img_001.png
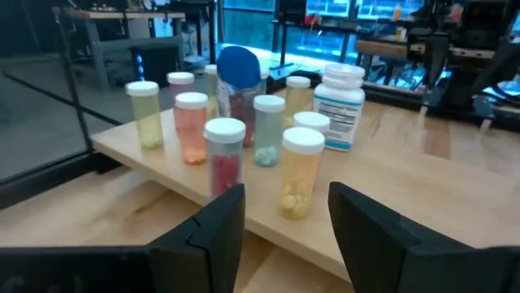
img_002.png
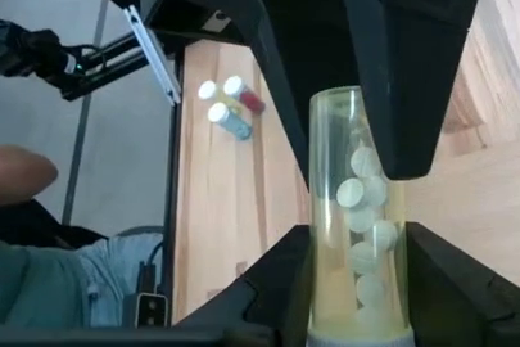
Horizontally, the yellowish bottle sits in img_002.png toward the right.
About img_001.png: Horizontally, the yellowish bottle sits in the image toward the left.
